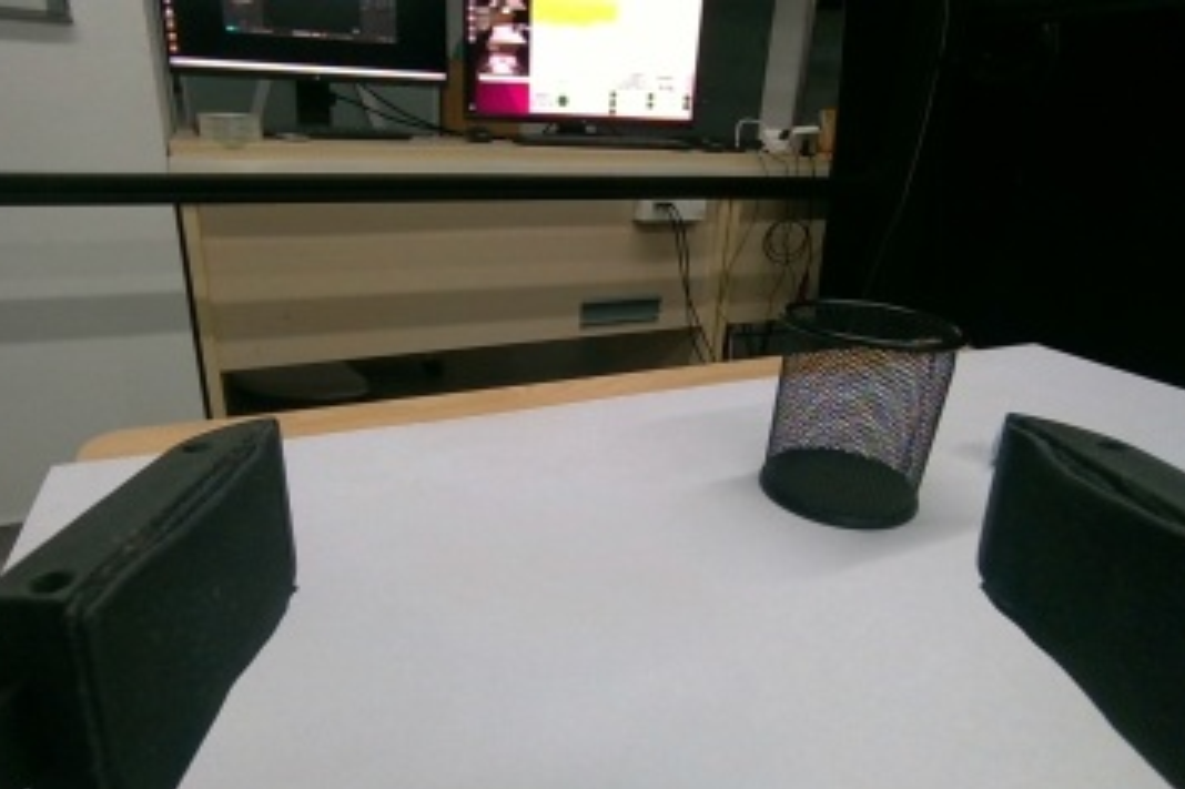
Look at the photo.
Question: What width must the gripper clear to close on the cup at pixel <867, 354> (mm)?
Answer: I'd estimate 74 mm.

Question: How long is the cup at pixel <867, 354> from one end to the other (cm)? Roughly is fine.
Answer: Somewhere around 12 cm.

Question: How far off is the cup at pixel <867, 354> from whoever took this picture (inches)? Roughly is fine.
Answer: The camera is 13 in from the cup at pixel <867, 354>.

